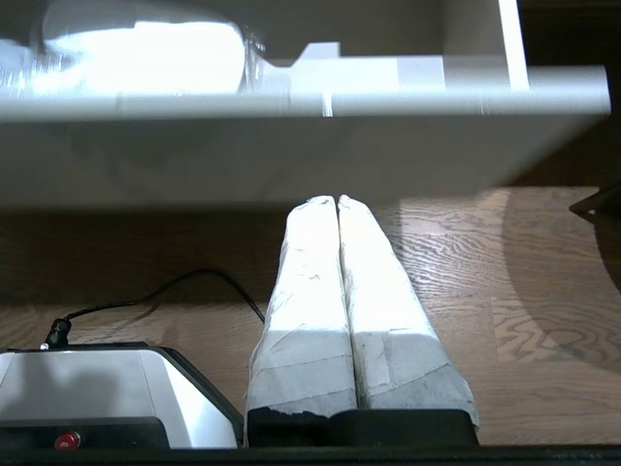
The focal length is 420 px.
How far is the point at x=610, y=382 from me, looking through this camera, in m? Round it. approx. 0.82 m
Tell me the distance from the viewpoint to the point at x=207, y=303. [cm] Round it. approx. 84 cm
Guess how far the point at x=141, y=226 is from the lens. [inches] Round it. approx. 35 in
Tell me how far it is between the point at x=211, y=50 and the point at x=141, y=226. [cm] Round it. approx. 51 cm
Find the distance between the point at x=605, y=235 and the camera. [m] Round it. approx. 0.87 m
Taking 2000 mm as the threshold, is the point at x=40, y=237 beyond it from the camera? no
